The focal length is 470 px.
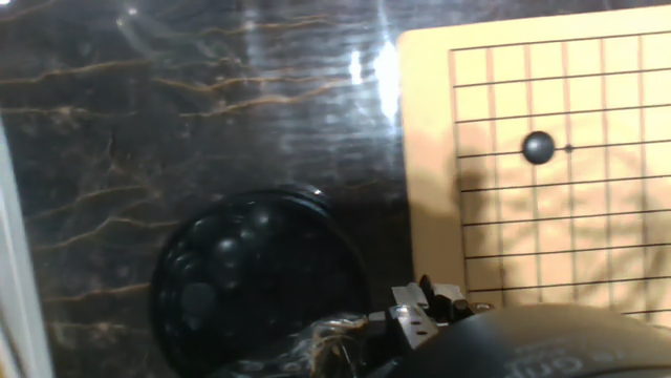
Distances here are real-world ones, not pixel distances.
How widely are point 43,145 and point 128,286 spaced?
10.8 cm

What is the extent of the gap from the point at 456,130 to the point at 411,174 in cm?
4.0

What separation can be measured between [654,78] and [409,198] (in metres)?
0.172

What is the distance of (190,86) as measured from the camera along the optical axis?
0.307 m

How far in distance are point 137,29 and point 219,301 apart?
0.585ft

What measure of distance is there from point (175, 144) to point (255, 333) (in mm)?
132

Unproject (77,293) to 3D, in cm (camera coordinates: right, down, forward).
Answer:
(-18.1, 6.9, 32.5)

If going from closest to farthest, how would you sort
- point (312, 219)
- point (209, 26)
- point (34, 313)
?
point (312, 219) → point (209, 26) → point (34, 313)

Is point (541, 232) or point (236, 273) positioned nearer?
point (236, 273)

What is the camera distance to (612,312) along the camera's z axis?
0.319 meters

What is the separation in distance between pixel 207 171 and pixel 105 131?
70mm

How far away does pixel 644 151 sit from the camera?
0.307 m

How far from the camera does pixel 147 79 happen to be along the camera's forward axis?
0.306 meters

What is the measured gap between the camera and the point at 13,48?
30.3 cm

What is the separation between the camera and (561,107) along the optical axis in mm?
304

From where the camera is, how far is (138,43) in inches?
11.95

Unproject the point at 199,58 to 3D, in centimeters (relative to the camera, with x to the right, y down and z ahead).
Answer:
(-9.1, -8.5, 30.4)

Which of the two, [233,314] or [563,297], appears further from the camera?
[563,297]

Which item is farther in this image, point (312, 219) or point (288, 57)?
point (288, 57)

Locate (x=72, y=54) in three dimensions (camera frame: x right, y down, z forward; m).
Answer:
(-0.172, -0.088, 0.304)

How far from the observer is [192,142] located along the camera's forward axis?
31.1 cm

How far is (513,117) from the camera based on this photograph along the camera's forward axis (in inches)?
12.05

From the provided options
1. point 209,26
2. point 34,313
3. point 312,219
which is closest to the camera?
point 312,219
